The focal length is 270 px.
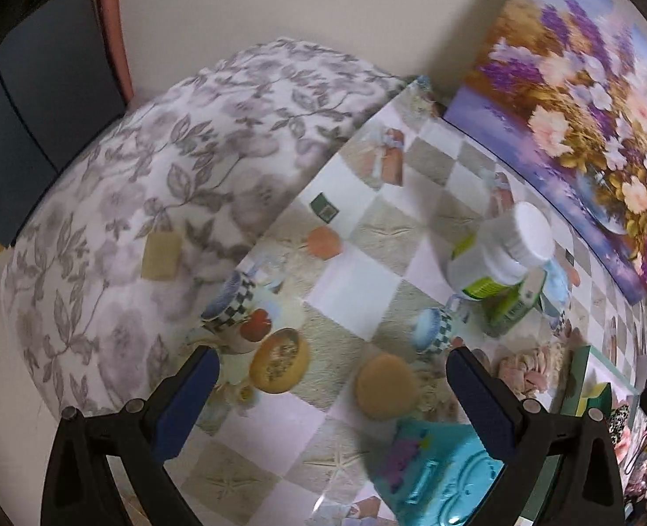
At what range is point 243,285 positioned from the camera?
0.202 meters

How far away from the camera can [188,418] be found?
0.239ft

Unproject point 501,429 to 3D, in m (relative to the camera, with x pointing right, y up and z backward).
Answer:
(0.055, -0.051, -0.058)

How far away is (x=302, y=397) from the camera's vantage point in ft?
0.612

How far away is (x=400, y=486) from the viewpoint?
0.118 m

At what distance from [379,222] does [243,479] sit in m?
0.259

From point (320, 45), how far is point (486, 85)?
1.088ft

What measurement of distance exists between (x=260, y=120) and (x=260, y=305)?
0.233 metres

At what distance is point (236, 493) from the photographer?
14.7 cm

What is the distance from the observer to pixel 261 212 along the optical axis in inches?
9.66

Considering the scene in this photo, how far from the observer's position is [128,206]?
230 mm

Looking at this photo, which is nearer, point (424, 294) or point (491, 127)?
point (424, 294)

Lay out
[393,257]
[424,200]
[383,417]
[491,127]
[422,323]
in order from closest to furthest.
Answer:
1. [383,417]
2. [422,323]
3. [393,257]
4. [424,200]
5. [491,127]

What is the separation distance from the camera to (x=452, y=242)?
10.31 inches

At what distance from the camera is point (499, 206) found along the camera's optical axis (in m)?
0.297

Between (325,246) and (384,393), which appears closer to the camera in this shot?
(384,393)

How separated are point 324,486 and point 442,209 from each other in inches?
11.65

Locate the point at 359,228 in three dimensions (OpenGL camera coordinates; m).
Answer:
(0.033, 0.032, -0.248)

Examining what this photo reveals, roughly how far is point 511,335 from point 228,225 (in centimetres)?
30.8

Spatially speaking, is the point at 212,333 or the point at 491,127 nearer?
the point at 212,333

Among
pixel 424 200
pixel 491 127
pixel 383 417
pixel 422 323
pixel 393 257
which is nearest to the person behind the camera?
pixel 383 417

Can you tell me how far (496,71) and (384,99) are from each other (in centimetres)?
18.5

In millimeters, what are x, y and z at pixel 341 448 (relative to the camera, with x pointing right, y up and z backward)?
(14, -145, -175)
